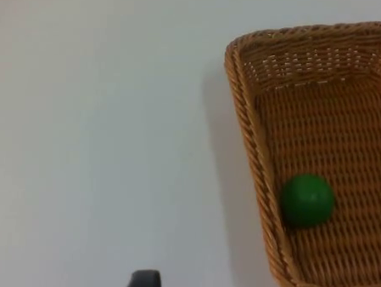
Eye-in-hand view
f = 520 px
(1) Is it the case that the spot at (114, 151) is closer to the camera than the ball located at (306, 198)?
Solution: no
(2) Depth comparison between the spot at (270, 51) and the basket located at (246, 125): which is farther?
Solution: the spot at (270, 51)
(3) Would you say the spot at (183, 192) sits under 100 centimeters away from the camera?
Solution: yes
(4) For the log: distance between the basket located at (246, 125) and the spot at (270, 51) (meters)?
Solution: 0.121 meters
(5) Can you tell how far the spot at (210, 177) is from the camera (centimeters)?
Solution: 51.0 centimeters
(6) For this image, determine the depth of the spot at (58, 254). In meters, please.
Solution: 0.452 meters
